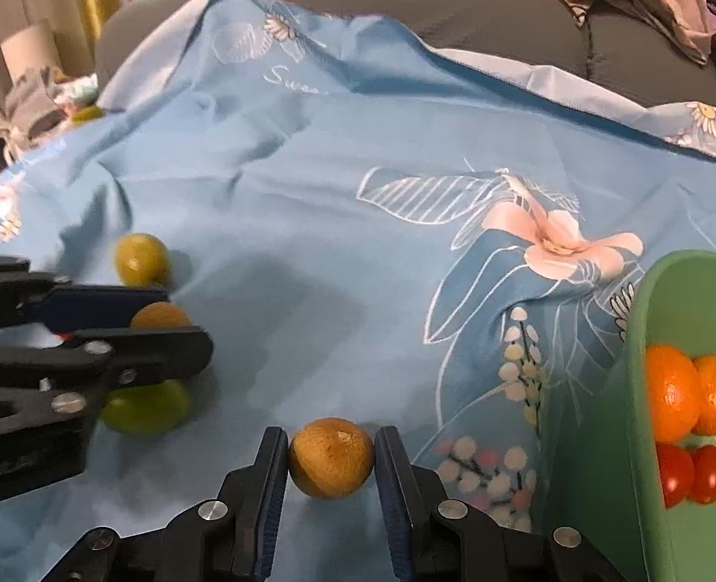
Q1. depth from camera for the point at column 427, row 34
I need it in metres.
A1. 0.404 m

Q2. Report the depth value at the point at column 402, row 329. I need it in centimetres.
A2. 18.9 cm

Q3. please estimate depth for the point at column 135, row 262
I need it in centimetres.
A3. 19.2 cm

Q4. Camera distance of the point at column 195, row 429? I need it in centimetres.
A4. 15.2 cm

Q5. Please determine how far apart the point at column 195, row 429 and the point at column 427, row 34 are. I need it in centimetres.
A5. 48.9 cm

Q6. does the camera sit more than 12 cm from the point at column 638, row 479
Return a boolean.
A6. false

